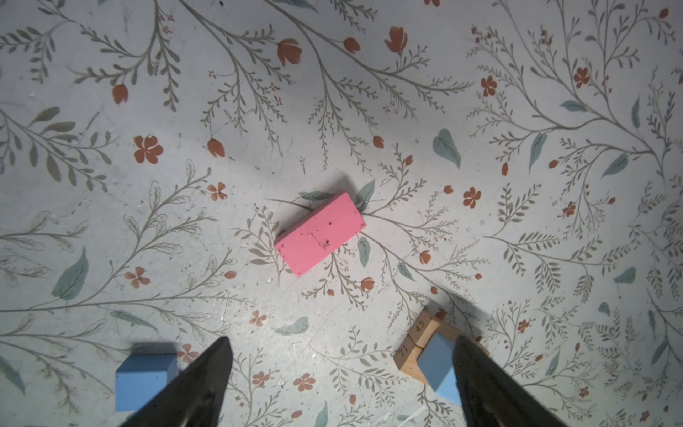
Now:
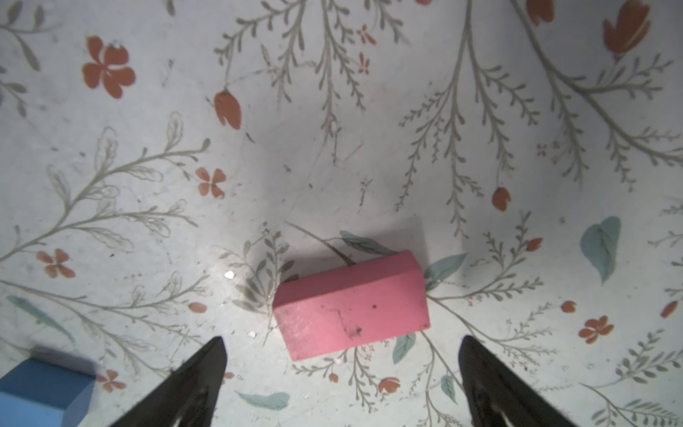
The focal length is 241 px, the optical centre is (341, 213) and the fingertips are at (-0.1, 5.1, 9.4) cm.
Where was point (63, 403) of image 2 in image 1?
[164, 368]
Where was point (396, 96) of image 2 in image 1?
[300, 110]
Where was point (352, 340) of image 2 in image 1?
[326, 249]
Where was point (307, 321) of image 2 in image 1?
[295, 247]
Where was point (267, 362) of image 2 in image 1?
[285, 297]
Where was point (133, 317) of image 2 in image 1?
[192, 297]
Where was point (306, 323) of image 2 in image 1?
[295, 248]
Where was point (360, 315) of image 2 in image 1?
[324, 231]
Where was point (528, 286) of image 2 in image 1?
[419, 185]
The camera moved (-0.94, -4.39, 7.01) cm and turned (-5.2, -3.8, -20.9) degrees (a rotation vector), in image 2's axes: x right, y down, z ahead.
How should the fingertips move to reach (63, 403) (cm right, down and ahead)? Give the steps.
Match in image 1: (164, 368)
Lens distortion: small
Without the rotation = (164, 368) rotated by (5.2, 3.8, 20.9) degrees = (158, 270)
Disparity in y = 270 - 403 = -133 px
Pixels from centre = 270 - 213 = 57 px
Depth = (focal length * move down - pixels from centre * move ahead) / disparity = (241 * (-4.39) - 57 * 7.01) / (-133) = (-1057.99 - 399.57) / (-133) = -1457.56 / (-133) = 11.0 cm
Right of the camera: about -12.8 cm
Down from the camera: about 8.2 cm
Offset = (right, down, depth) - fingertips = (-12.8, 8.2, 11.0) - (-0.1, 5.1, 9.4) = (-12.7, 3.1, 1.6) cm
Between the fingers? no
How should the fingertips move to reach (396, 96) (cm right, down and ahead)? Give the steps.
Match in image 1: (300, 110)
Lens distortion: small, but non-square pixels can throw off triangulation
Estimated depth: about 8.6 cm
Right of the camera: about 1.9 cm
Down from the camera: about -3.9 cm
Offset = (right, down, depth) - fingertips = (1.9, -3.9, 8.6) - (-0.1, 5.1, 9.4) = (2.0, -9.0, -0.8) cm
Between the fingers? no
